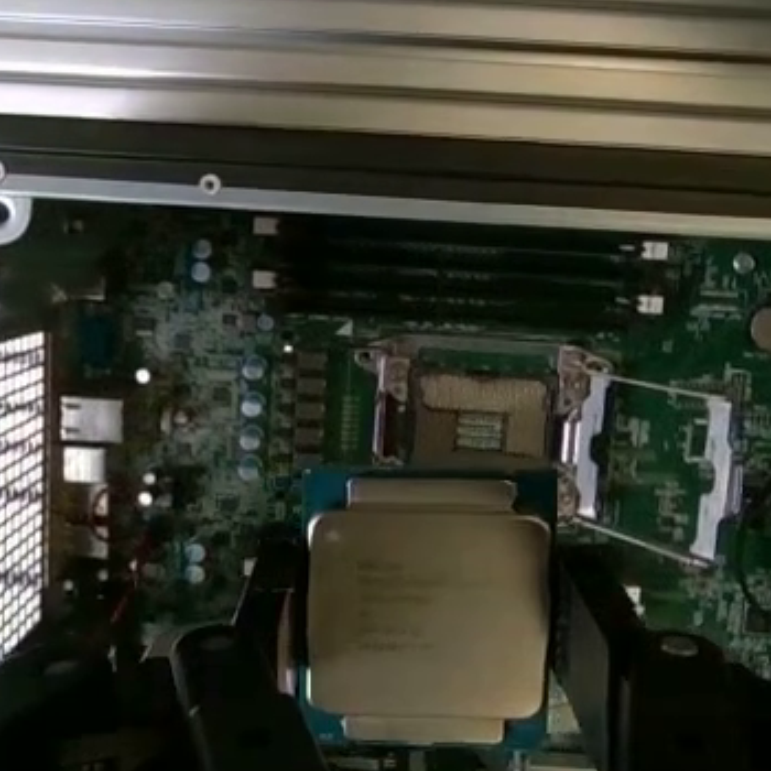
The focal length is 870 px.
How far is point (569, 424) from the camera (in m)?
0.343
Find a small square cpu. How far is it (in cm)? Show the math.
Pixel: (430, 565)
Opposite edges: (421, 742), (431, 476)
Span in the image = √((431 − 421)² + (742 − 476)²) = 266 px
Physical span ≈ 4.3 cm
Depth = focal length × physical span / span in the image = 870 × 4.3 / 266 = 14.1 cm
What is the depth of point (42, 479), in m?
0.322
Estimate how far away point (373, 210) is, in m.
0.196
